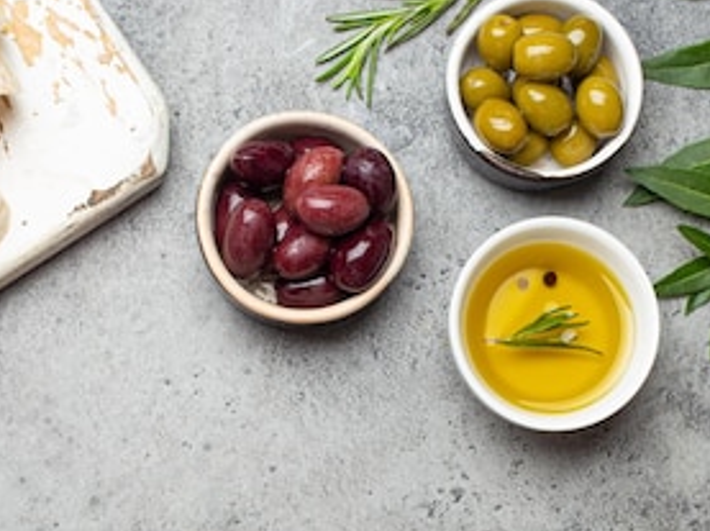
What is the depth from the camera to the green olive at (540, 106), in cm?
89.4
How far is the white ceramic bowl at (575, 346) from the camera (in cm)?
89.8
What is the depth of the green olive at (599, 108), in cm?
89.8
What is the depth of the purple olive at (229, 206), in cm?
89.4
